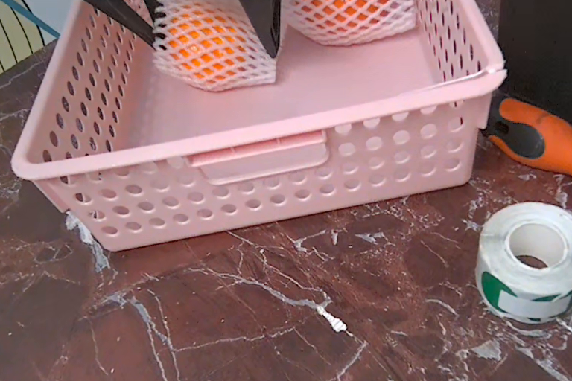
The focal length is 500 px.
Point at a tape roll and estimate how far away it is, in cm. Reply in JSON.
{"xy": [530, 234], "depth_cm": 26.0}
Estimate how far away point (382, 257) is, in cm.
29.5
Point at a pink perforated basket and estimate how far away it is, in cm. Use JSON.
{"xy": [162, 160], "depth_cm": 24.8}
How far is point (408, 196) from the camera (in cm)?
31.7
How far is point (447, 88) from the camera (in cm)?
23.8
